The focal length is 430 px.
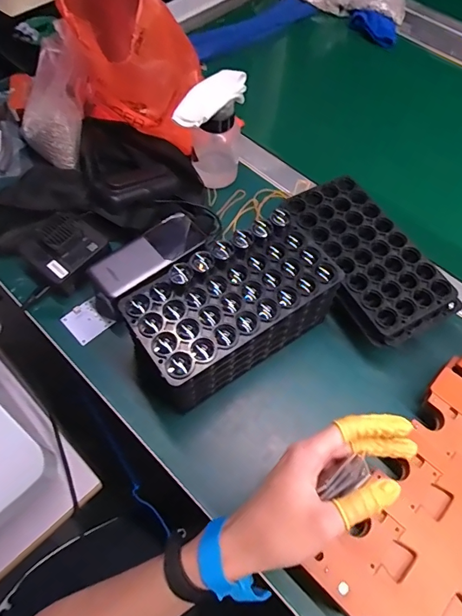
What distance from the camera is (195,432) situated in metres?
0.45

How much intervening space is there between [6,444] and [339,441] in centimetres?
38.0

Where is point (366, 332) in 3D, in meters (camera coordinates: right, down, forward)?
(0.144, 0.026, 0.458)

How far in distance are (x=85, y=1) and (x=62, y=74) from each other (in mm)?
153

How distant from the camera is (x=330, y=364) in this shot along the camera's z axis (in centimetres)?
46.4

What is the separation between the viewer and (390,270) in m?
0.46

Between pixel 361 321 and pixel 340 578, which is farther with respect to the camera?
pixel 361 321

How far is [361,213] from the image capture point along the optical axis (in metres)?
0.49

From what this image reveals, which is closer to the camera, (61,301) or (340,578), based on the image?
(340,578)

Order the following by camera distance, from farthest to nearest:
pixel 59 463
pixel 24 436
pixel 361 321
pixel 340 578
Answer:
pixel 59 463, pixel 24 436, pixel 361 321, pixel 340 578

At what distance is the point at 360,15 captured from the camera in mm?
752

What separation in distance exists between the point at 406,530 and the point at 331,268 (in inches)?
9.25

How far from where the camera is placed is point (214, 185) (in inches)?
22.64

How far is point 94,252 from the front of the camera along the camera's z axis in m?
0.49

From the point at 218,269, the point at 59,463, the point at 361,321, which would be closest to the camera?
the point at 218,269

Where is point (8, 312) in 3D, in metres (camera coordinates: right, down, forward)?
(-0.340, 0.006, 0.662)

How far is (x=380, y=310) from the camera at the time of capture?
1.438ft

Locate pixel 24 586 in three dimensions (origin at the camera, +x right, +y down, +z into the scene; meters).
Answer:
(-0.263, 0.354, 0.550)

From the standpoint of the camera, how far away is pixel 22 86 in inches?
22.84

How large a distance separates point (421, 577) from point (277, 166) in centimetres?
51.2

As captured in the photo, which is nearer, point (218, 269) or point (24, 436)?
point (218, 269)

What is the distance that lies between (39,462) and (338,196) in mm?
476

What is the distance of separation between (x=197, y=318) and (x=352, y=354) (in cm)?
18.7
